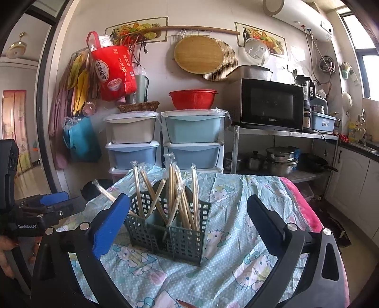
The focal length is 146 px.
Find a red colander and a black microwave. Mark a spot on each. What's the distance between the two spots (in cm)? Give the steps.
Red colander: pixel (193, 98), depth ~ 73.6 cm
Black microwave: pixel (270, 104), depth ~ 66.9 cm
Difference across the image ~ 41.9 cm
Depth difference = 73.6 - 66.9 = 6.7 cm
Total distance = sqrt(difference across the image**2 + depth difference**2) = sqrt(41.9**2 + 6.7**2) = 42.4 cm
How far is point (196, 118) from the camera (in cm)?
71.3
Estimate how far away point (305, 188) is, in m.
0.92
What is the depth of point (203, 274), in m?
0.21
